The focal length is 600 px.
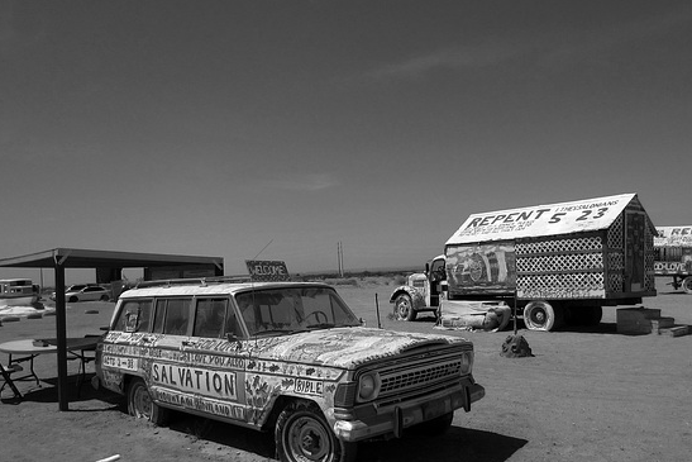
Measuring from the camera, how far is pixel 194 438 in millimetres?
7084

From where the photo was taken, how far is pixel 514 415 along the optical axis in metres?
7.37

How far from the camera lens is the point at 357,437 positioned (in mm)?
4819

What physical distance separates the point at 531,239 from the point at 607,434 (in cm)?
1155

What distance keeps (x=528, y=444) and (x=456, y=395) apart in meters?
1.05

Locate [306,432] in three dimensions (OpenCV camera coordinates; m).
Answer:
(-0.36, 1.85, 5.52)

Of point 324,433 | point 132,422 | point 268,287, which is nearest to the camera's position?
point 324,433

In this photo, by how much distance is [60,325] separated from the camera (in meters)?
9.04

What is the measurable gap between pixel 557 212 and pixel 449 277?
4.10m

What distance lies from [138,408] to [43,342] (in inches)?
134

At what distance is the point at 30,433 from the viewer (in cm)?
774

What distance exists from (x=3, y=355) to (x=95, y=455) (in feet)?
34.1

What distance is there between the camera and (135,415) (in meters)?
8.23

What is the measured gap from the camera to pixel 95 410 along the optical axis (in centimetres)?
895

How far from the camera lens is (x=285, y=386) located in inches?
217

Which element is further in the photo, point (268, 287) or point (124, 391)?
point (124, 391)

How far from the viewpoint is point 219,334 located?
6560 mm

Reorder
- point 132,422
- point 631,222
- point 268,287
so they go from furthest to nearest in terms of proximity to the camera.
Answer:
point 631,222
point 132,422
point 268,287

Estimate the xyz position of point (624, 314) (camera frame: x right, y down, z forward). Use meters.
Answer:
(7.38, 2.22, 15.77)

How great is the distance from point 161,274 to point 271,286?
6.10 m

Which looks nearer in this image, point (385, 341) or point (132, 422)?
point (385, 341)

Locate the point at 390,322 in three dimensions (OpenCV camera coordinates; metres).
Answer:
(1.60, 3.29, 21.66)
